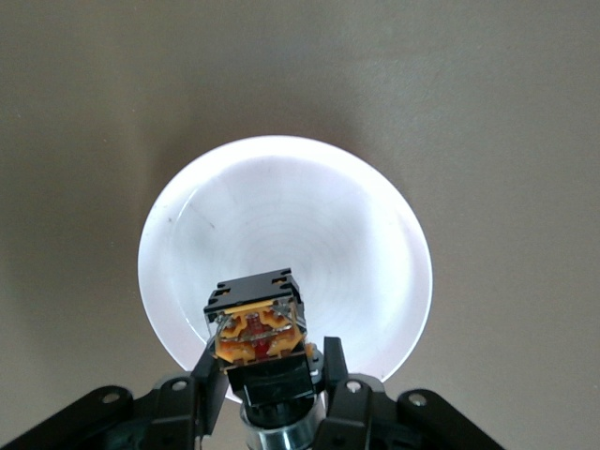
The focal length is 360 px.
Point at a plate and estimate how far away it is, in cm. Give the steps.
Pixel: (263, 203)
Edges: (140, 248), (431, 263)
Apparent size = sqrt((431 - 140)^2 + (263 - 248)^2) = 291 px
Actual size ≈ 18.1 cm
Distance = focal length * actual size / apparent size = 360 * 18.1 / 291 = 22.4 cm
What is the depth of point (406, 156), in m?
0.22
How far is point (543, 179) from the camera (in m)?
0.21
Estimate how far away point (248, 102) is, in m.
0.22
